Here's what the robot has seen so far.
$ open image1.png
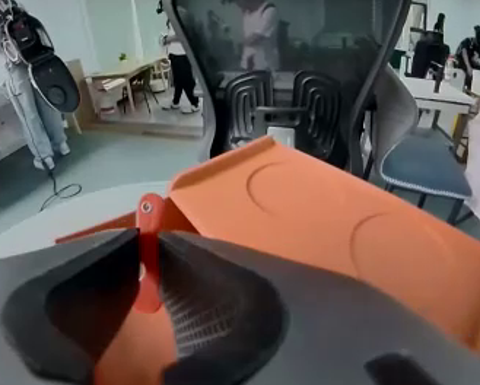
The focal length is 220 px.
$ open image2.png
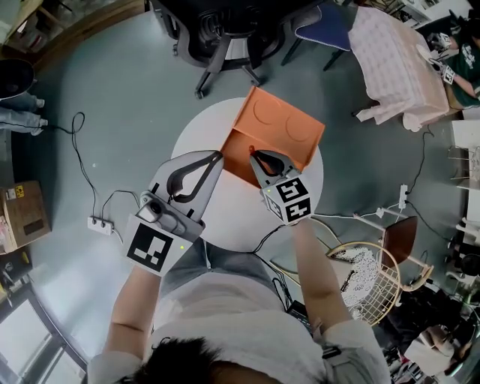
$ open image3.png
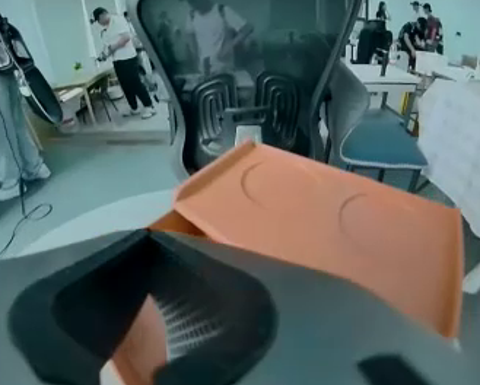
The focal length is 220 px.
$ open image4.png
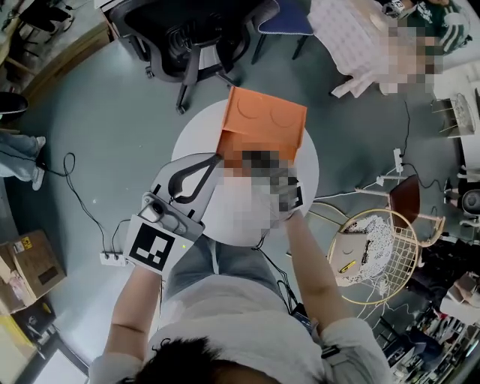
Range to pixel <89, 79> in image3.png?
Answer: Approximately 210.4 cm.
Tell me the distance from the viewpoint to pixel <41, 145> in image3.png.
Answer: Roughly 173.4 cm from the viewpoint.
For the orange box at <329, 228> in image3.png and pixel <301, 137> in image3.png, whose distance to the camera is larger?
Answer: Pixel <301, 137> in image3.png is the farther one.
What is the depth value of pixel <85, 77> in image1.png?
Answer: I'd estimate 207.7 cm.
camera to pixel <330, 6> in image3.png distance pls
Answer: Pixel <330, 6> in image3.png sits about 36.1 cm away.
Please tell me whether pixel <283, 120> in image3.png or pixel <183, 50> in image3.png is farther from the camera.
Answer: It's pixel <283, 120> in image3.png.
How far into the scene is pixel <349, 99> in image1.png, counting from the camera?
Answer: 52.9 cm.
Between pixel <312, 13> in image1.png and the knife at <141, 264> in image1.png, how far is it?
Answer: The distance is about 47.7 cm.
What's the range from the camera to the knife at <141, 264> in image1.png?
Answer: Depth: 11.0 cm.
